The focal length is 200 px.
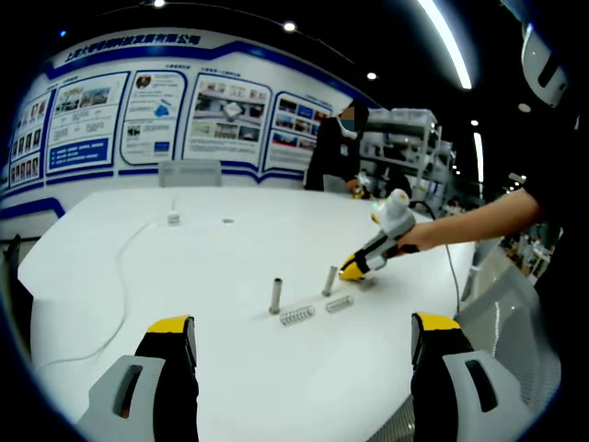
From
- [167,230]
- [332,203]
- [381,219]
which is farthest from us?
[332,203]

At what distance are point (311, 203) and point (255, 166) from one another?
1.522m

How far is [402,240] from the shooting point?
31.6 centimetres

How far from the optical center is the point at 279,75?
1928 millimetres

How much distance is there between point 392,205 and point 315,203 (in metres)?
0.761

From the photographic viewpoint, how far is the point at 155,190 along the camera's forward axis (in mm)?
785

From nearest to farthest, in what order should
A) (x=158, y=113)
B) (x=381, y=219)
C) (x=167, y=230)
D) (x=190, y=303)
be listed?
1. (x=190, y=303)
2. (x=381, y=219)
3. (x=167, y=230)
4. (x=158, y=113)

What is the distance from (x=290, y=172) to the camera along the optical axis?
8.477ft

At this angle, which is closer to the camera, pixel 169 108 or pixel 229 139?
pixel 169 108

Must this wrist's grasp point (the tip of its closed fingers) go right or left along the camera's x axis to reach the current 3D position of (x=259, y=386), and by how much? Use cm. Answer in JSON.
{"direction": "left", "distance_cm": 4.6}

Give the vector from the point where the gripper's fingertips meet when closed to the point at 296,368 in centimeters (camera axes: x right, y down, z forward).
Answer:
(-0.8, 10.5, 6.4)

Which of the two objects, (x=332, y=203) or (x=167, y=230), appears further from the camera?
(x=332, y=203)

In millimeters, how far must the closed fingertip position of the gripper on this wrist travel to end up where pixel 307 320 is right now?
165

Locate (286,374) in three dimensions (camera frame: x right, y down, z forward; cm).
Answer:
(-1.5, 16.5, 17.0)

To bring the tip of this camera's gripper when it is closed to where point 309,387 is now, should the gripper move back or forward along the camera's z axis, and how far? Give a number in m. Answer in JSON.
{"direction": "forward", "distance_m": 0.041}

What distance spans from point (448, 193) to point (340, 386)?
4230 millimetres

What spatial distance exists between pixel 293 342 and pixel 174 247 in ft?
1.062

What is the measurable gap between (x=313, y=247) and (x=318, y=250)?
2.0cm

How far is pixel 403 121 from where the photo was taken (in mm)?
2009

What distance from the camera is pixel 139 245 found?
0.330 m

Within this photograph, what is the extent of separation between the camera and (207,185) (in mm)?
1085

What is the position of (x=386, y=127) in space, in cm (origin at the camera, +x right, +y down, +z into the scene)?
(125.9, -144.0, 241.1)

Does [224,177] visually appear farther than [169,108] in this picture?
Yes

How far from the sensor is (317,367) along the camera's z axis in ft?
0.603

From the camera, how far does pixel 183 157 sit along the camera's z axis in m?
1.732

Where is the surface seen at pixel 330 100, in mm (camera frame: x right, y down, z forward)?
(460, -1882, 2490)

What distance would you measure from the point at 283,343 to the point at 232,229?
1.220 feet
